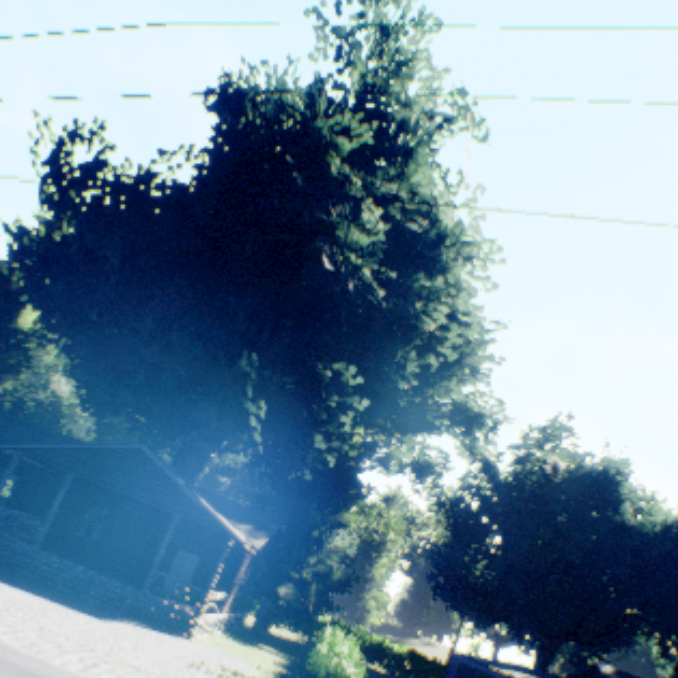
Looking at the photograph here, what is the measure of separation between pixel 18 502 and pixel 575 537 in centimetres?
4240

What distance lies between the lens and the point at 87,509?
109 feet

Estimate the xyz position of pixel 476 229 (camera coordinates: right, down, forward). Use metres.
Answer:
(7.84, -5.89, 40.85)

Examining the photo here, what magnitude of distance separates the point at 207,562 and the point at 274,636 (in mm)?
15129

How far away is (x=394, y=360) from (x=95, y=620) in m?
23.5

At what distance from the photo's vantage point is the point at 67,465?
95.5 ft

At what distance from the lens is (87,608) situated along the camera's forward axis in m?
24.3

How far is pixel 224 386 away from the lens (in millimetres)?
31119

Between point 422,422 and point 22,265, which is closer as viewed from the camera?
point 22,265

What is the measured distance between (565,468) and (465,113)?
28.7m

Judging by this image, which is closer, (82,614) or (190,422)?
(82,614)

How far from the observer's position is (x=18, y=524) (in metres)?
30.9

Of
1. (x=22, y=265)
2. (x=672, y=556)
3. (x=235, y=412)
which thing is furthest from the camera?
(x=672, y=556)

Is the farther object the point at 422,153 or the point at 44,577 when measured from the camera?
the point at 422,153

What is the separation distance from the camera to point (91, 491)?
33586 millimetres

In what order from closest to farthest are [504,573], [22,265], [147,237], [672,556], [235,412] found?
[235,412] → [147,237] → [22,265] → [672,556] → [504,573]

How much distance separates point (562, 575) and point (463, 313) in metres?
22.7

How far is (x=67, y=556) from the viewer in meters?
30.6

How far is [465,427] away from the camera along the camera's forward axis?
48865mm

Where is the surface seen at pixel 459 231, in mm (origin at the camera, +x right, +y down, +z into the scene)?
(7049, -5930, 41929)

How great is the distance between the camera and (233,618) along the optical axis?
3584 cm

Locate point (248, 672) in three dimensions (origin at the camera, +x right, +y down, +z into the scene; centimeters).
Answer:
(-338, 1246, 2396)

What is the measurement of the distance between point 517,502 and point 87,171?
136 ft
